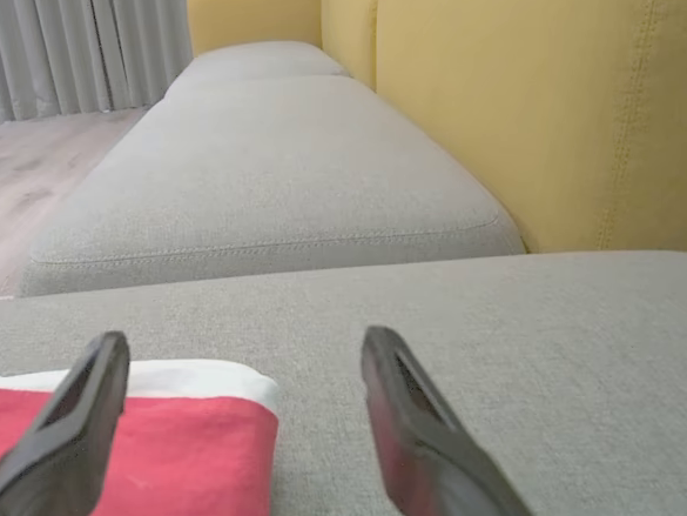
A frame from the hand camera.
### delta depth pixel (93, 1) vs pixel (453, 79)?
roughly 2.317 m

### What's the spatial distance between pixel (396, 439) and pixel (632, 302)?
roughly 0.352 m

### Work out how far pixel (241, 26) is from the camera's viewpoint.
roughly 2.664 m

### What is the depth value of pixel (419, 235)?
roughly 0.621 m

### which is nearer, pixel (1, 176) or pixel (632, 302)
pixel (632, 302)

